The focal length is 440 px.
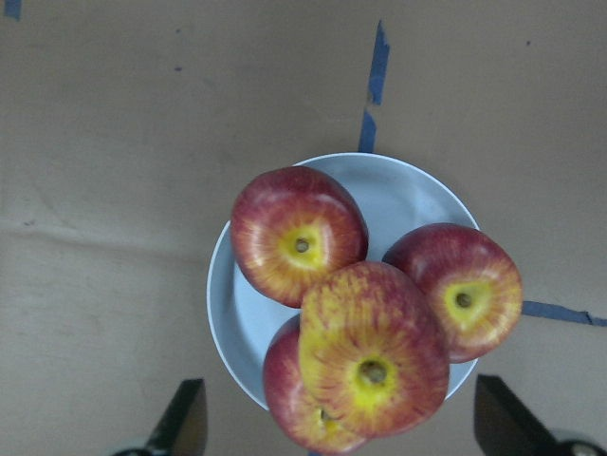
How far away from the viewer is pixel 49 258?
291 mm

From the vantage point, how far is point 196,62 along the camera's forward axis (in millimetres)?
279

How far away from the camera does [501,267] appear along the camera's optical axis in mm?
229

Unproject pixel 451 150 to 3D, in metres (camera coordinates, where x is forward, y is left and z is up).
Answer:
(0.289, -0.097, 0.052)

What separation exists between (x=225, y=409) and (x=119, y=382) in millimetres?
75

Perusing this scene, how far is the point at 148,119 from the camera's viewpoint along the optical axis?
11.12 inches

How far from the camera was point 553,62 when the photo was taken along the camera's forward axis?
0.28 m

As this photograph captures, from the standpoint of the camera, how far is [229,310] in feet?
0.95

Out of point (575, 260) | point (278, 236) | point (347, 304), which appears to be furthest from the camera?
point (575, 260)

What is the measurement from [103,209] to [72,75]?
0.284 feet

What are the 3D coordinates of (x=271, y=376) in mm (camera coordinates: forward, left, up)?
(249, 19, -83)

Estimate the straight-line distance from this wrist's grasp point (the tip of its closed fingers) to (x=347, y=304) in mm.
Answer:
33

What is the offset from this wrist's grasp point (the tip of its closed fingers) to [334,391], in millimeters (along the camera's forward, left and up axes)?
(18, 0, -8)

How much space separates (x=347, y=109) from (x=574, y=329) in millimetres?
218

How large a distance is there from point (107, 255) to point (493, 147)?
0.27m

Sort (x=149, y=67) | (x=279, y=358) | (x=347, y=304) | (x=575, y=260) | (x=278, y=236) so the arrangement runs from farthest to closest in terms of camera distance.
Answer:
(x=575, y=260)
(x=149, y=67)
(x=279, y=358)
(x=278, y=236)
(x=347, y=304)

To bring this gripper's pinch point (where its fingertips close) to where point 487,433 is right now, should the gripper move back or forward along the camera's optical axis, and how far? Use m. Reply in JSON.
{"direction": "back", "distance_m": 0.025}

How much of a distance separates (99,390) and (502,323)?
262 mm

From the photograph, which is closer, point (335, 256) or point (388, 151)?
point (335, 256)

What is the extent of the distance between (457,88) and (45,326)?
1.034ft

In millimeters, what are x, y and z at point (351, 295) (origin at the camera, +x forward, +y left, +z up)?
(180, -19, -27)

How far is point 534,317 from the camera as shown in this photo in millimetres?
304

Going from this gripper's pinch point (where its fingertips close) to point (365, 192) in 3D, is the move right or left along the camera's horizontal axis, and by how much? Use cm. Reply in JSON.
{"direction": "right", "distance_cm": 2.7}

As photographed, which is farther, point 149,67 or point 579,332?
point 579,332

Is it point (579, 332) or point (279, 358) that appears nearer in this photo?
point (279, 358)

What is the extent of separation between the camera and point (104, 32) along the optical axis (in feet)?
0.91

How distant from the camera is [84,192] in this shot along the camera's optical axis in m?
0.29
